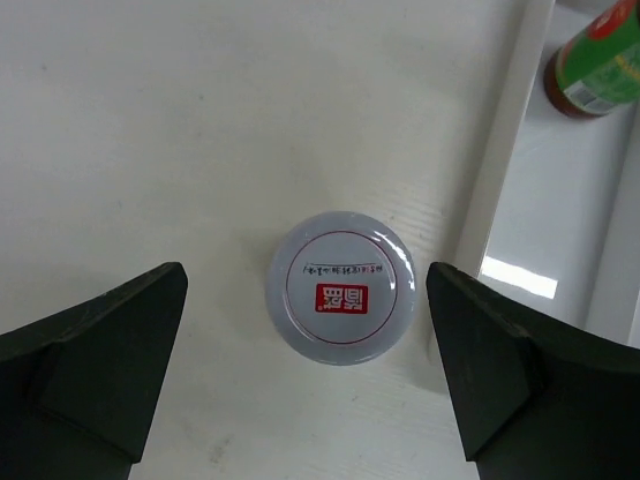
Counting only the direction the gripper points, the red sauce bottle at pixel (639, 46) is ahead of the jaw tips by 0.123m.
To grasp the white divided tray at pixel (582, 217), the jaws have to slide right.
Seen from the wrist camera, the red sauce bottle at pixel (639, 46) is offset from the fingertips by 0.162m to the right.
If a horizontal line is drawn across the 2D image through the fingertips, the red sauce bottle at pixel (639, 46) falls above it.
